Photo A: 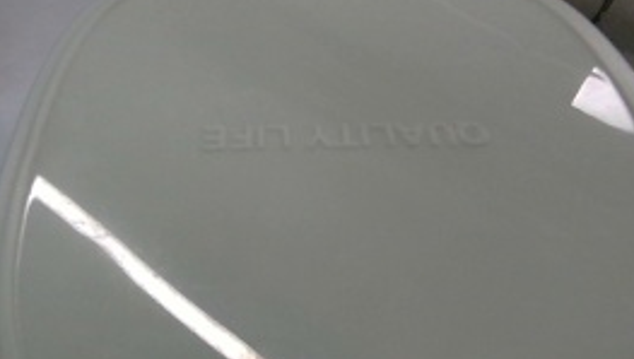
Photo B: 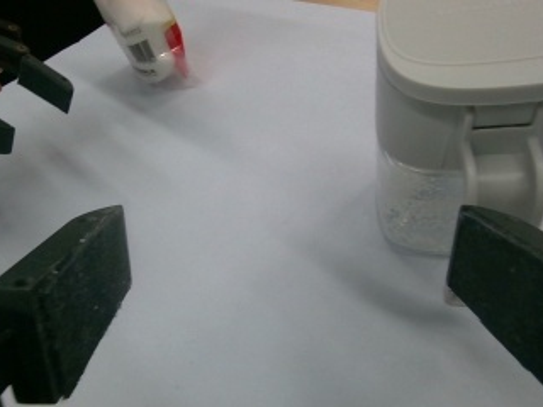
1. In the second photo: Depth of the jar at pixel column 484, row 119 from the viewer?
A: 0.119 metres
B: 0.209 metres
A
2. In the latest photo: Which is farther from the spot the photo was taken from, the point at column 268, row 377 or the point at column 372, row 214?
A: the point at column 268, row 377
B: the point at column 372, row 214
B
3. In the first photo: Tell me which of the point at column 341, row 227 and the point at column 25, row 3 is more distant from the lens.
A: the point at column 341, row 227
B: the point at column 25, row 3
B
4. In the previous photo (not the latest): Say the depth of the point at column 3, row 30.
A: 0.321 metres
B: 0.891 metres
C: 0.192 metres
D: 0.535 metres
A
